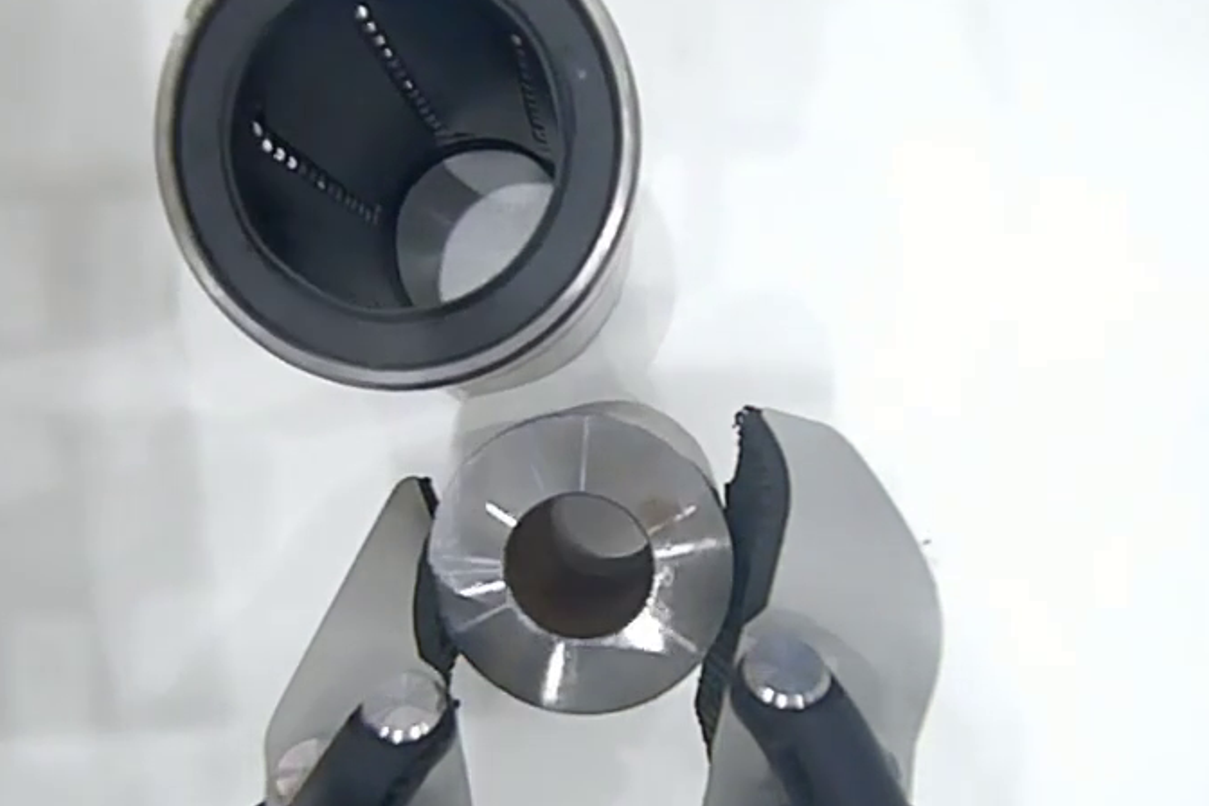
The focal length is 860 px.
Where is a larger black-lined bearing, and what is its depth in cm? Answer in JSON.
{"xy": [402, 137], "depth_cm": 13.6}
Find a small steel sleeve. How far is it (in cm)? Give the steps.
Location: (657, 592)
Opposite edges: (548, 414), (617, 711)
Apparent size = sqrt((617 - 548)**2 + (711 - 414)**2) = 305 px
Actual size ~ 3.7 cm
Depth = focal length * actual size / apparent size = 860 * 3.7 / 305 = 10.4 cm
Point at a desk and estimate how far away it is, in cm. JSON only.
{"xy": [1019, 108], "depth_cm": 15.0}
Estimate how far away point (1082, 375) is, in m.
0.155
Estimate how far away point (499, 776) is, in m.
0.168
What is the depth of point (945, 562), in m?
0.160
